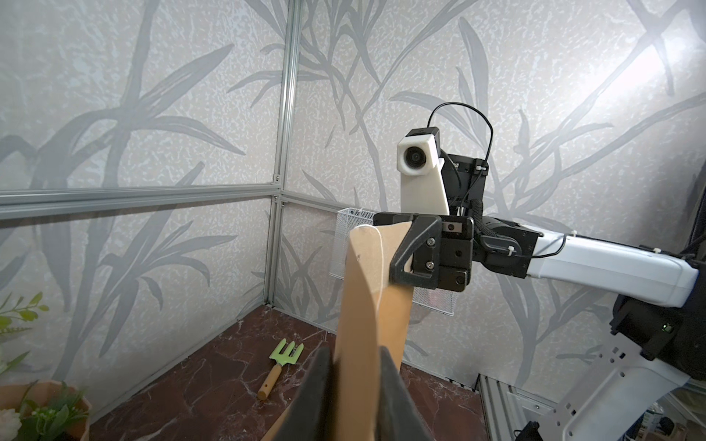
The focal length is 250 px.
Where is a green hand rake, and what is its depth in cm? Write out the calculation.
Position in the image: (283, 359)
Edges: (257, 394), (294, 342)
Size in the image = sqrt((294 - 257)^2 + (394 - 342)^2) = 64 px
Physical size: about 16.5 cm
Depth = focal length * physical size / size in the image = 250 * 16.5 / 64 = 64.5 cm
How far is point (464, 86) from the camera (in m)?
0.642
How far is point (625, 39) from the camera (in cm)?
52.6
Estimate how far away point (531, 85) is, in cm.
59.3
